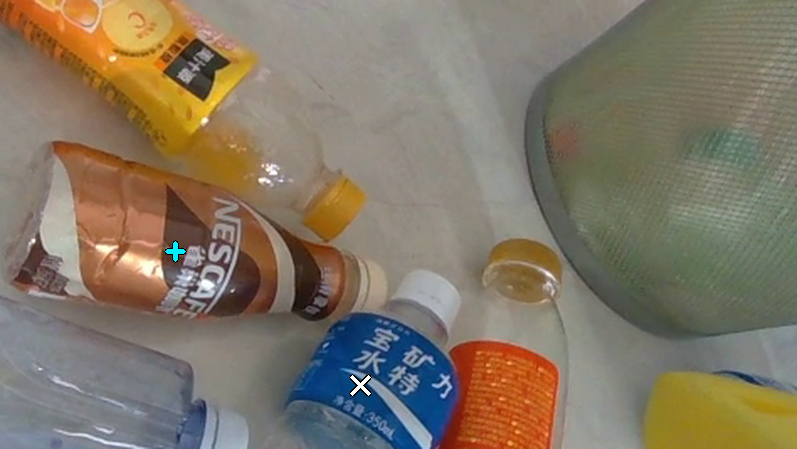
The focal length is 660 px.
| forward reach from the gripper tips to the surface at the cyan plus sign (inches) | 5.4 |
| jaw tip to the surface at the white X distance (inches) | 6.7 |
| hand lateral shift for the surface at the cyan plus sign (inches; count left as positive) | +1.9 |
